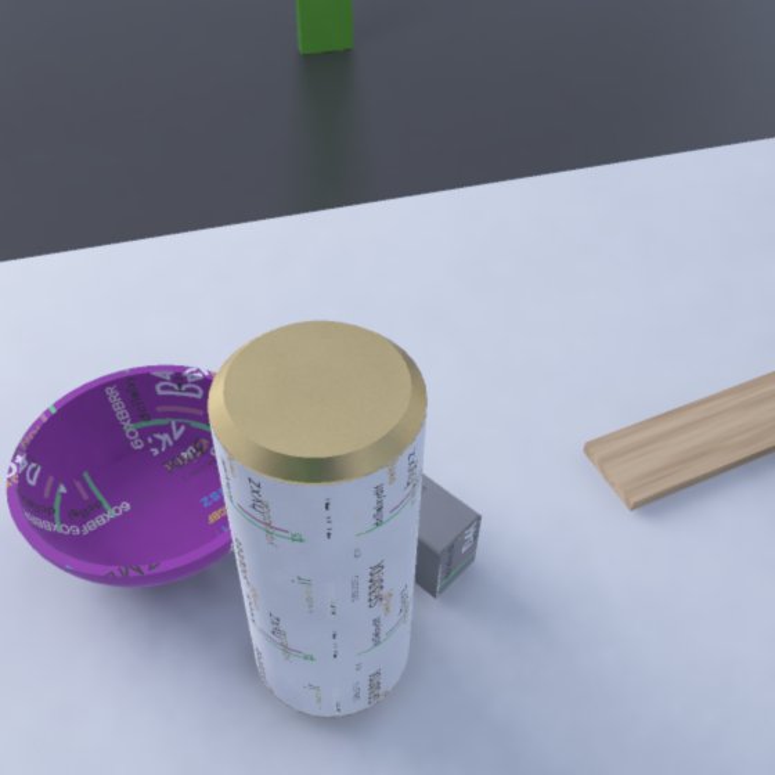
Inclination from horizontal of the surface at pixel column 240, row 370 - 0 degrees
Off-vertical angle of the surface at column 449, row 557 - 1 degree
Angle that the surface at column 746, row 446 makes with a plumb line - 89 degrees
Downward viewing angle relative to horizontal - 47 degrees
